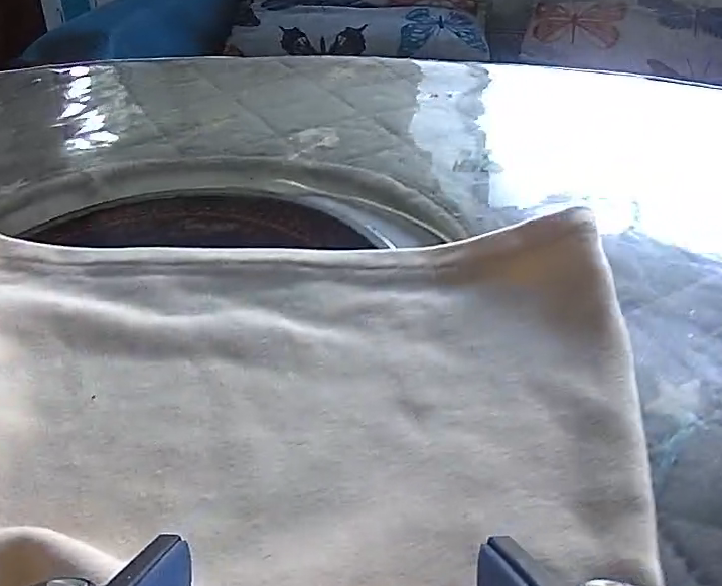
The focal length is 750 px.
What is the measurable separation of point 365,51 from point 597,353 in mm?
1474

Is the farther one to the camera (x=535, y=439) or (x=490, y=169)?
(x=490, y=169)

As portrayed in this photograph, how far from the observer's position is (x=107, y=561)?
0.16 metres

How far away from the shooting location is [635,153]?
1.225 feet

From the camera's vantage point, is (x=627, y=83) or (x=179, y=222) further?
(x=627, y=83)

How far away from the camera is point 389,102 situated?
0.45 meters

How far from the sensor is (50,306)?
286mm

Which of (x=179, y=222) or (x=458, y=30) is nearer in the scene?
(x=179, y=222)

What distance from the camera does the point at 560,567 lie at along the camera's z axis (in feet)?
0.53

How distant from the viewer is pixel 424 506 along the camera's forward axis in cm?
18.7

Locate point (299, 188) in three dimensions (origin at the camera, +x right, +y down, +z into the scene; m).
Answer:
(-0.030, -0.051, 0.362)

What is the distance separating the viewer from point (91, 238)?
1.138 feet

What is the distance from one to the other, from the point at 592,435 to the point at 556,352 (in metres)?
0.04

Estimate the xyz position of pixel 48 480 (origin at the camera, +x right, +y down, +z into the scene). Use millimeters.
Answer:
(-95, 56, 210)

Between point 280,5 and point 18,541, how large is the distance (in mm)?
1726

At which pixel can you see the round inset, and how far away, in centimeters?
(224,223), 34.2 centimeters

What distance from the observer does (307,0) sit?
170.8 centimetres

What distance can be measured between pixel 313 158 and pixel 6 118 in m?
0.30
